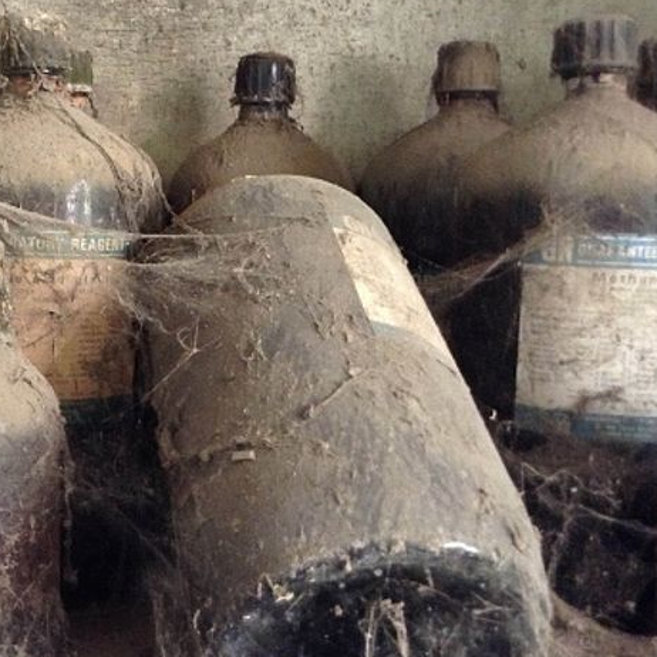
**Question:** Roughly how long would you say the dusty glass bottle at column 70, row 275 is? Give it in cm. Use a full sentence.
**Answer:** Taking its longest dimension, the dusty glass bottle at column 70, row 275 measures about 30.8 cm.

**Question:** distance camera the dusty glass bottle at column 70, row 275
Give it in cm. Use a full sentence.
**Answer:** In camera coordinates, the dusty glass bottle at column 70, row 275 has a depth of 86.9 cm.

